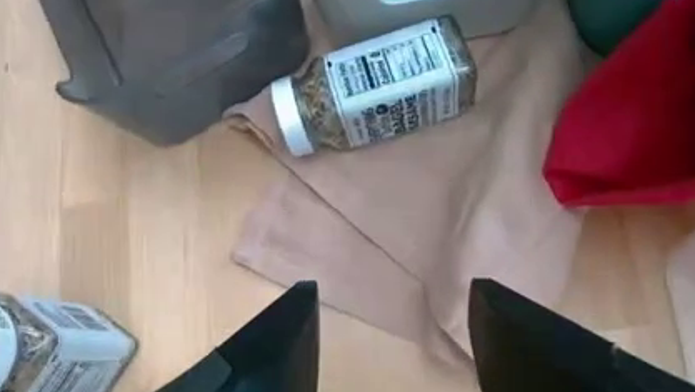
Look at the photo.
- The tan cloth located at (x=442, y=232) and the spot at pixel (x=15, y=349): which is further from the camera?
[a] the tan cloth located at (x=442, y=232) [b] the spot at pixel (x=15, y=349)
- a
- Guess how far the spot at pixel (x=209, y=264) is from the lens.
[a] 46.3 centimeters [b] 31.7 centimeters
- b
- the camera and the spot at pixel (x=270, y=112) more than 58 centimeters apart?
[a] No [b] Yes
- a
